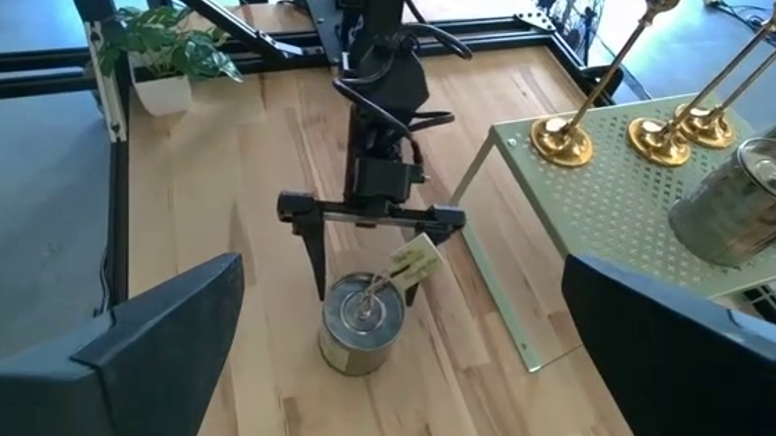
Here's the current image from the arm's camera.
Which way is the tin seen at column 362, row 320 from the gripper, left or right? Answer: left
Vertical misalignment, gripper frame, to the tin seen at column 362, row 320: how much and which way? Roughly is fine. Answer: 8 inches down
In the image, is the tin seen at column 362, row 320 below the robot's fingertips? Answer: yes
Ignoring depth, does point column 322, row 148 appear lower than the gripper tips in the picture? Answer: no
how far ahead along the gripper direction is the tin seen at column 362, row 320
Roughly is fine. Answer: around 10 inches
